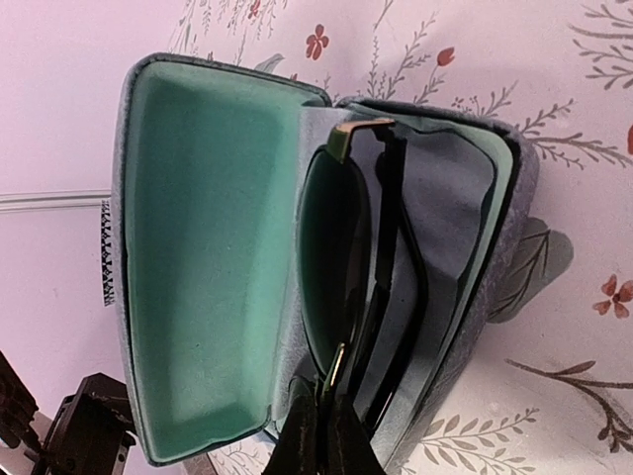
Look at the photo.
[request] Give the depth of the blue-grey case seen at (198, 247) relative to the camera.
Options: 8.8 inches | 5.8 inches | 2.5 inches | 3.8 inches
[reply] 3.8 inches
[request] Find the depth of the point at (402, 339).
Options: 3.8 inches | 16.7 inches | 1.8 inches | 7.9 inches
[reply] 3.8 inches
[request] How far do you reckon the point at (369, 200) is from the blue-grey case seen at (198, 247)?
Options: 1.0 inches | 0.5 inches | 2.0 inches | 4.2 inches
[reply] 2.0 inches
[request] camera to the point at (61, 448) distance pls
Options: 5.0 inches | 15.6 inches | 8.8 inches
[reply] 5.0 inches
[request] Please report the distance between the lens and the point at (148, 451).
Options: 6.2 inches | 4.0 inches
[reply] 4.0 inches
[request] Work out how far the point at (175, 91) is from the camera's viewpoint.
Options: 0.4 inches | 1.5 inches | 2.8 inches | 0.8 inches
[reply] 2.8 inches
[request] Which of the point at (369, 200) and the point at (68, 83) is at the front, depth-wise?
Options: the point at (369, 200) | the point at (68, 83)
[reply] the point at (369, 200)
